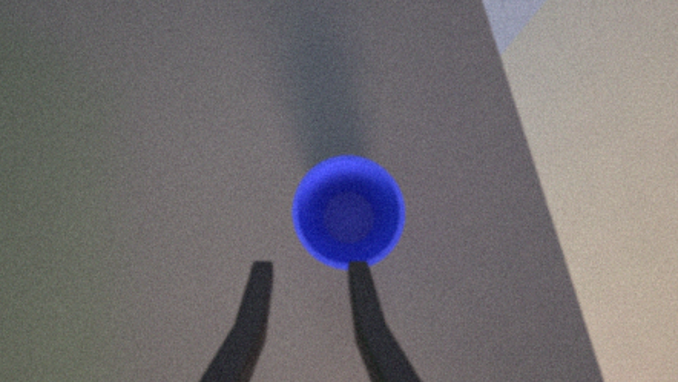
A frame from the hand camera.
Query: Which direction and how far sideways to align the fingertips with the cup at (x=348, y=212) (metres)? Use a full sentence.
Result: The lateral move that lines the hand up with the cup at (x=348, y=212) is 0.030 m right.
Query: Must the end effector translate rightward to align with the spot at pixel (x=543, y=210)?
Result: yes
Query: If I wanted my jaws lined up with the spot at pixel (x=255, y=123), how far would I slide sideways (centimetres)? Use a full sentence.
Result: The horizontal offset in the image from the tool tip to the spot at pixel (x=255, y=123) is 4.9 cm left.
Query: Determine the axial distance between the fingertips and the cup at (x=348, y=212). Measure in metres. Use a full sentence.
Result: For the fingertips to be even with the cup at (x=348, y=212), the arm must advance 0.128 m.
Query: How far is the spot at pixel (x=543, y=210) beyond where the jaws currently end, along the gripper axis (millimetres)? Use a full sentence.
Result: To be level with the spot at pixel (x=543, y=210), the gripper must still advance 119 mm.
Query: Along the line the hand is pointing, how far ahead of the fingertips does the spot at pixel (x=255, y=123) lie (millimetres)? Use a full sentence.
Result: The spot at pixel (x=255, y=123) lies ahead of the gripper tips, along the gripper axis, by 187 mm.
